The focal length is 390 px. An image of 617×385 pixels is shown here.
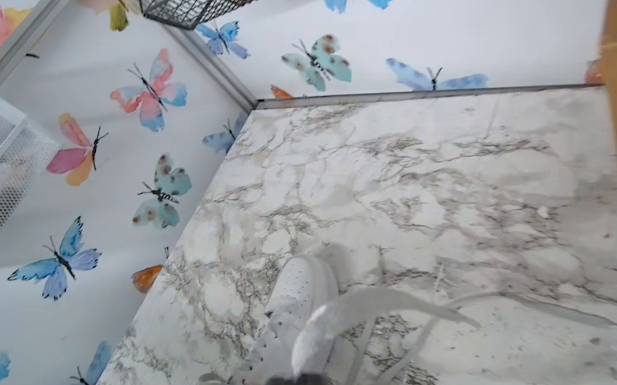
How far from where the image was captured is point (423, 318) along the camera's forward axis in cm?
40.0

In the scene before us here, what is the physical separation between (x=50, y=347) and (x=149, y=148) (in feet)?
1.246

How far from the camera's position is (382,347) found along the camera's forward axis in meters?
0.409

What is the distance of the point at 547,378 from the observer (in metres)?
0.322

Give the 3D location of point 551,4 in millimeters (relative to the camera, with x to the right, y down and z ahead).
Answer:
(241, -176, 399)

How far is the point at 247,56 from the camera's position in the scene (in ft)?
2.445

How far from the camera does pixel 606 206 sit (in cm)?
36.0

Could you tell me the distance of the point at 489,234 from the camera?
407 mm

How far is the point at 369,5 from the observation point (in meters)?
0.511

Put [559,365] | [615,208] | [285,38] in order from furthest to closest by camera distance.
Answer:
[285,38] > [615,208] > [559,365]

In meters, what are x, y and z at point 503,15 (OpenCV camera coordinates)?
(0.210, -0.181, 0.432)

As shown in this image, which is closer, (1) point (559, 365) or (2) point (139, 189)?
(1) point (559, 365)

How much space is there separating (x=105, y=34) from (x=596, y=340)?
78.8 cm

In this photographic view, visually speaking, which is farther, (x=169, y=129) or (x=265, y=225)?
(x=169, y=129)

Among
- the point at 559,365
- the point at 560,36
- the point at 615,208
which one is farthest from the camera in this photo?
the point at 560,36

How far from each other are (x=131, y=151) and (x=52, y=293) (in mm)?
275

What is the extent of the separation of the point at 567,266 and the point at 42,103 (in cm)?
75.5

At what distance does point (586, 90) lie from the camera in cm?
42.7

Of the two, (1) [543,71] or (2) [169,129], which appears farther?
(2) [169,129]

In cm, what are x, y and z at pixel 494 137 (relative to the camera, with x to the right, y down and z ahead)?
(21.3, -6.0, 46.0)

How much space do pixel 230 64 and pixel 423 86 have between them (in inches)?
16.38

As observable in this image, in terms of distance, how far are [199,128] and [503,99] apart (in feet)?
1.916

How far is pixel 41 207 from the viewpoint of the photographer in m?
0.642
